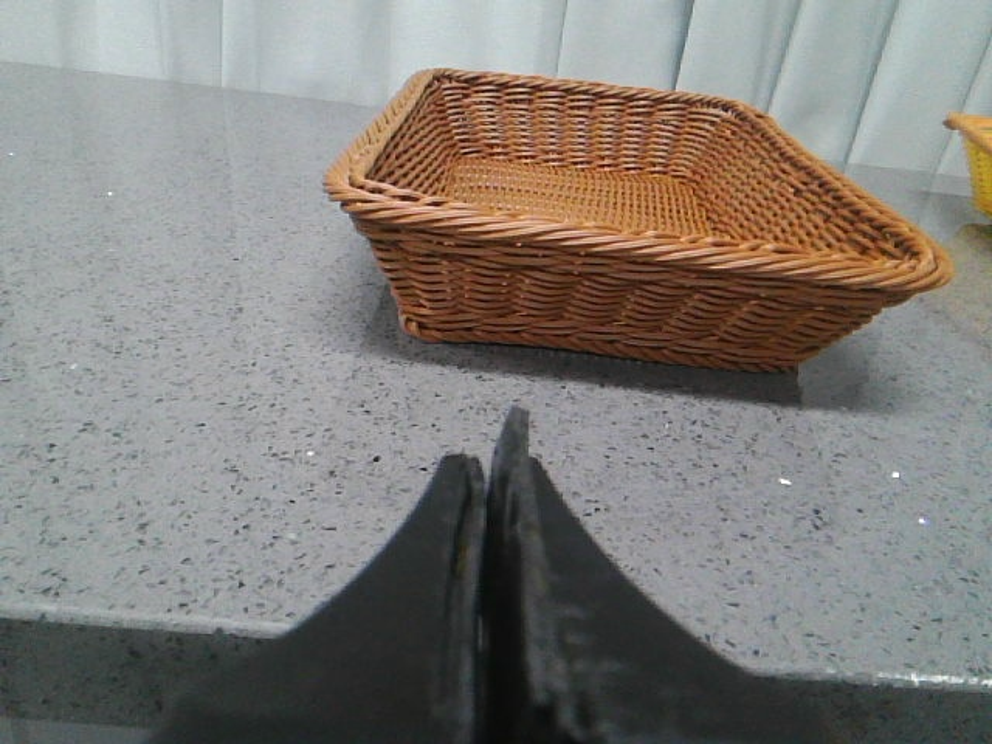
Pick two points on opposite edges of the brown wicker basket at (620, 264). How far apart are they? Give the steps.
Actual size ≈ 23.3 cm
Edges: (327, 194), (943, 251)
Size in pixels = √((943 − 327)² + (251 − 194)²) = 619 px
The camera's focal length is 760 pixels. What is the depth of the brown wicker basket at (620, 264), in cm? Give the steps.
Distance = focal length × actual size ÷ size in pixels = 760 × 23.3 ÷ 619 = 28.6 cm
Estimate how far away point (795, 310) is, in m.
0.29
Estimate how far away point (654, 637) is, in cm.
7.0
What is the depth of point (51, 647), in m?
0.18
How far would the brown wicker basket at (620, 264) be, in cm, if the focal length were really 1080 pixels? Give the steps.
Distance = focal length × actual size ÷ size in pixels = 1080 × 23.3 ÷ 619 = 40.7 cm
